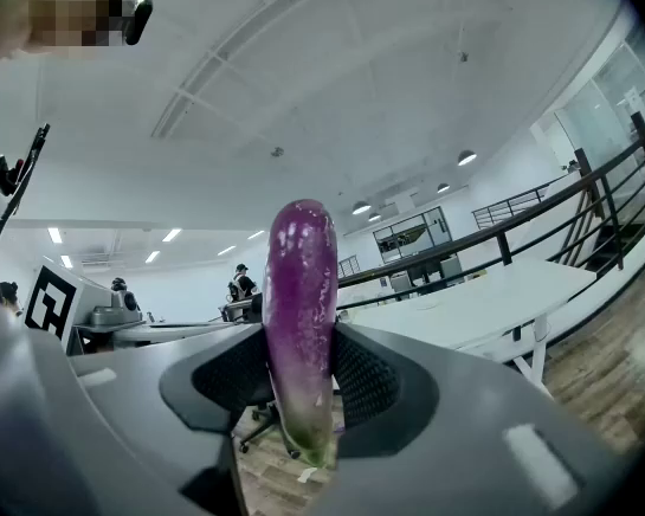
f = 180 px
The depth of the surface at (466, 194) is 676 centimetres.
In the real scene, the surface at (275, 95) and the surface at (466, 194) are separated by 876 centimetres, point to point.
The straight-line distance between the surface at (294, 155) and the surface at (160, 289) is 688 centimetres.
Measured point to point, the surface at (212, 133) and the surface at (207, 94) are 70 centimetres apart.
The surface at (212, 133) sits 203 centimetres from the camera.
The camera is separated from the surface at (207, 94) by 140 centimetres.
From the viewpoint of this photo, the surface at (275, 95) is 190 centimetres away.
